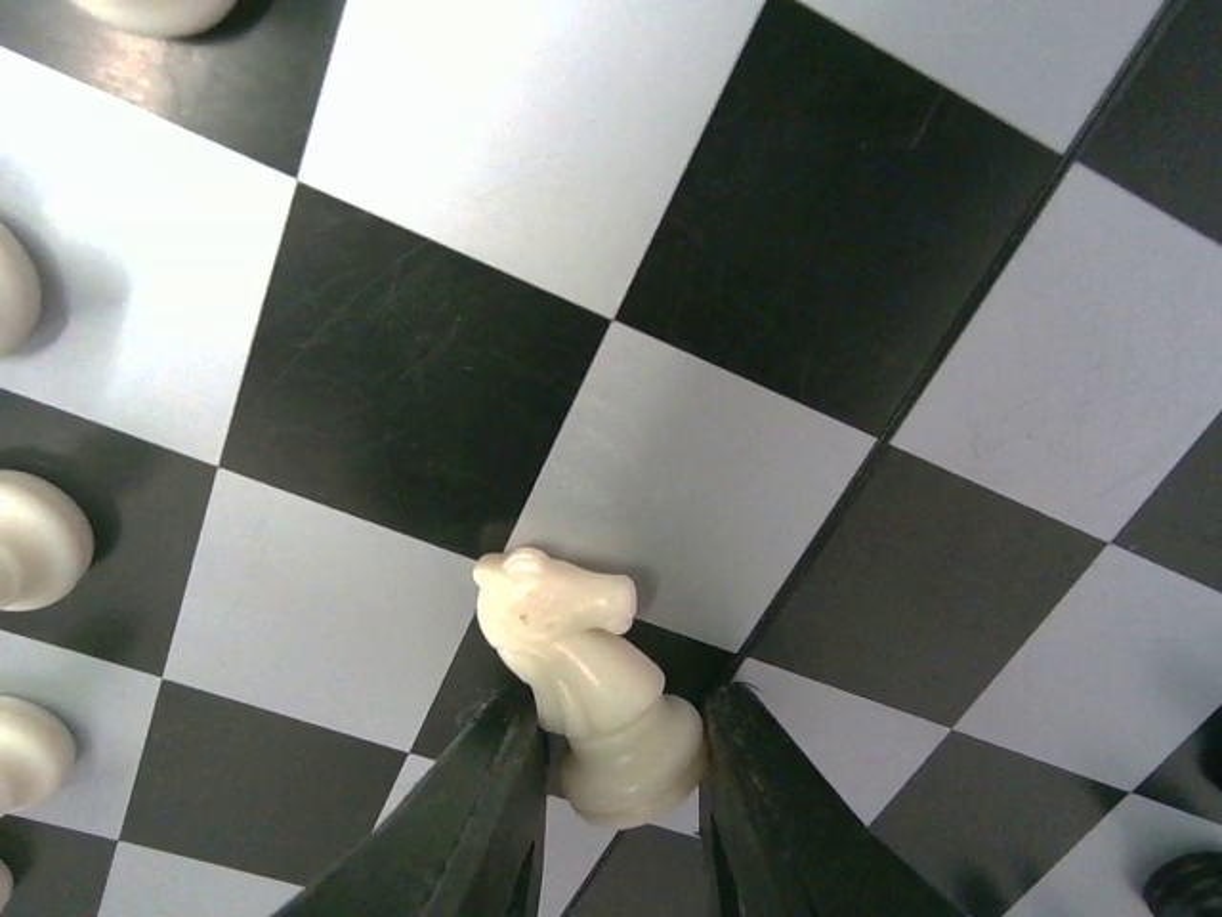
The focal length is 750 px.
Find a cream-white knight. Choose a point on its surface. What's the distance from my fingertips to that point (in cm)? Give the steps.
Where the fingertips would meet: pixel (620, 722), depth ≈ 9.5 cm
Cream-white knight: pixel (558, 619), depth ≈ 8.1 cm
Forward = object depth - fingertip depth = 8.1 - 9.5 = -1.4 cm
Right of the fingertips ≈ -0.7 cm
Down from the fingertips ≈ -1.6 cm
Total distance = √(forward² + right² + down²) = √((-1.4)² + (-0.7)² + (-1.6)²) = 2.2 cm
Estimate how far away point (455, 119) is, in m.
0.07
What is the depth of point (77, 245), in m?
0.07
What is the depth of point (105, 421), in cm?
7.6
